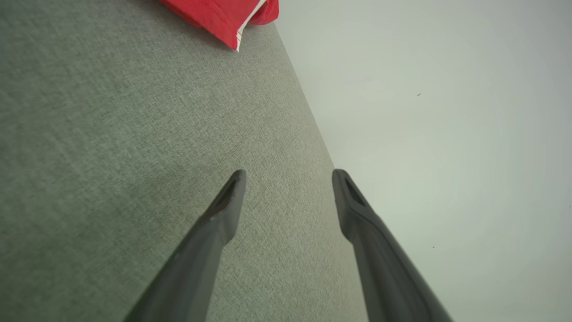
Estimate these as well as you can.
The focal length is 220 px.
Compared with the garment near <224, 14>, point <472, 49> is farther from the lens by 30 cm.
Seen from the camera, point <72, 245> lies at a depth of 9 cm.
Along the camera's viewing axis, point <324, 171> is 34 cm out.
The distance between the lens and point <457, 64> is 47 cm.
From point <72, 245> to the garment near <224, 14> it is 16 cm.
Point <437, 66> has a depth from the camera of 49 cm.
